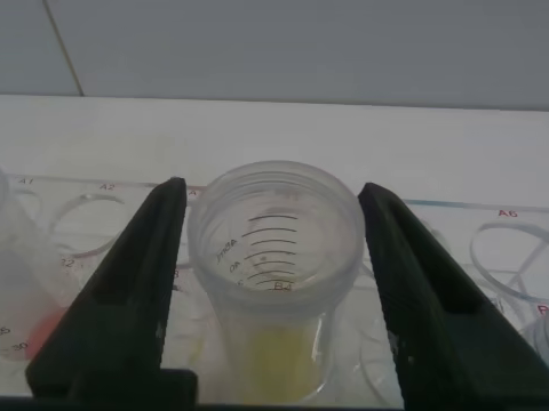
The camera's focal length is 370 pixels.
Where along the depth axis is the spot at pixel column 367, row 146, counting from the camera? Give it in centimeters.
27.8 centimeters.

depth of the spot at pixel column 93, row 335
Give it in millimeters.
Close to 73 millimeters.

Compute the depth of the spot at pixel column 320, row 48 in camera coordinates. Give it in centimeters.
Depth: 28.2 centimeters.

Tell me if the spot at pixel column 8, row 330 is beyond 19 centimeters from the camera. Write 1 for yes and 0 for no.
0

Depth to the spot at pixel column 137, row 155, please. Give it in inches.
It's 10.9 inches away.

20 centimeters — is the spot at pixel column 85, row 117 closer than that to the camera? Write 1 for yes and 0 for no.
0

